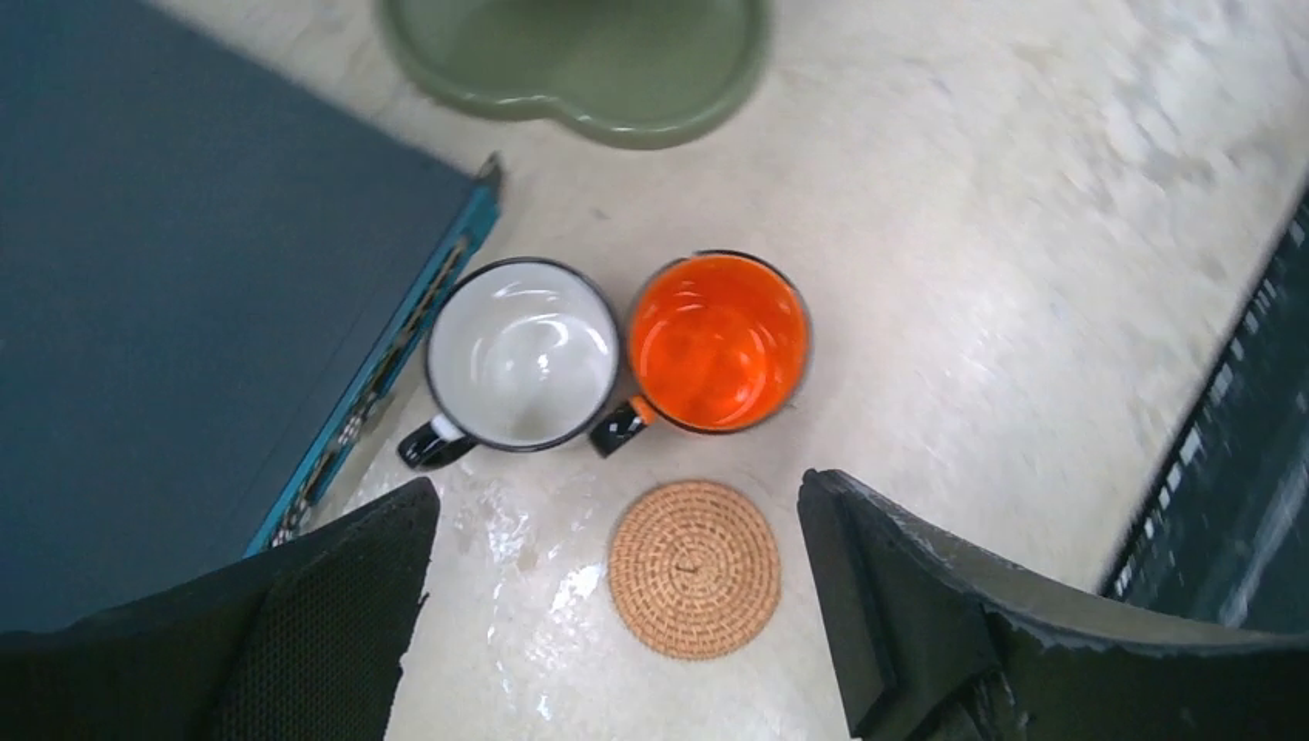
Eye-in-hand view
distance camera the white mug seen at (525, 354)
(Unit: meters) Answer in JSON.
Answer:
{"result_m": 0.309}
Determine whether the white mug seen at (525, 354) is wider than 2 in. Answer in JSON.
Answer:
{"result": true}
